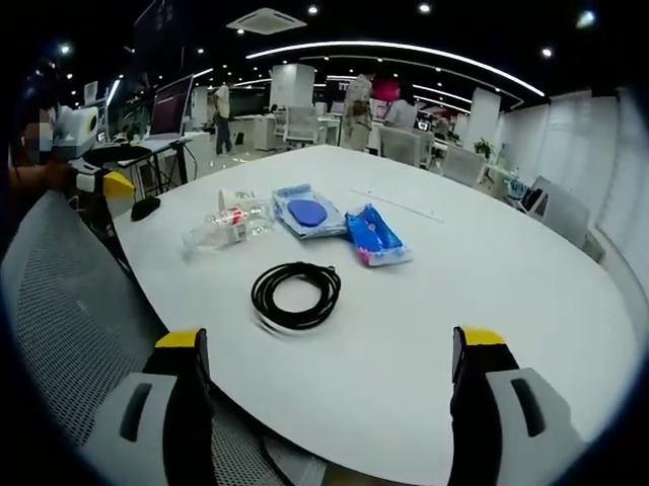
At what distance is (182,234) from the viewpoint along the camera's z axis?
1.199ft

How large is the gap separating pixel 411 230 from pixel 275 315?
0.361 meters

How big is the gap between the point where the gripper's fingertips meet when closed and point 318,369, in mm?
113

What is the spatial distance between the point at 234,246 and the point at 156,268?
0.154m

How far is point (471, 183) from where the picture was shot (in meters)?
2.009

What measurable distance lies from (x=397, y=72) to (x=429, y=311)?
662.1 centimetres

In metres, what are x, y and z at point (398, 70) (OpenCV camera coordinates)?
(1.952, -4.760, 4.406)

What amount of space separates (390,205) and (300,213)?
0.885ft

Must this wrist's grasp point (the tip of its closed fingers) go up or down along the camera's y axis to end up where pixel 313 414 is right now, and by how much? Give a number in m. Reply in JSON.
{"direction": "down", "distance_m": 0.114}

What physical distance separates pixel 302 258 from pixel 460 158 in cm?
238.1

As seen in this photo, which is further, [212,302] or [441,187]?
[441,187]

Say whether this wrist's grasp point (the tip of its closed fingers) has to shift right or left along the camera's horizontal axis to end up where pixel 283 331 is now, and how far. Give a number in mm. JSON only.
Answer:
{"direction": "left", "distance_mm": 65}

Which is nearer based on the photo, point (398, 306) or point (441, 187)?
point (398, 306)

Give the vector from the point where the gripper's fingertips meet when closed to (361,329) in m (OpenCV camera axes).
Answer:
(0.030, 0.057, 0.120)

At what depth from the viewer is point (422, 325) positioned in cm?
25.5

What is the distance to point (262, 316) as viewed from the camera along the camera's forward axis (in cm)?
24.9

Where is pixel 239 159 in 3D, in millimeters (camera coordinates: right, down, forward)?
(-1628, -1467, 3509)

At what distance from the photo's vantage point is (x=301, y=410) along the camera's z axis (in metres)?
0.157

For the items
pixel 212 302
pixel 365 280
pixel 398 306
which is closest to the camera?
pixel 212 302

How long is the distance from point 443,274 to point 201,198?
602mm

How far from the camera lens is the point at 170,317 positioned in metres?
0.214

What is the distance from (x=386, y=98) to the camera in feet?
8.725

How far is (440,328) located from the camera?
0.251 m

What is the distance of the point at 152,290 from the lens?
241mm

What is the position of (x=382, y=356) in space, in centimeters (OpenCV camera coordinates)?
(6.3, 13.7, 21.6)

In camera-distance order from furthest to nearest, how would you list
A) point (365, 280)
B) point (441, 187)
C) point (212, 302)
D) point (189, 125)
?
1. point (189, 125)
2. point (441, 187)
3. point (365, 280)
4. point (212, 302)
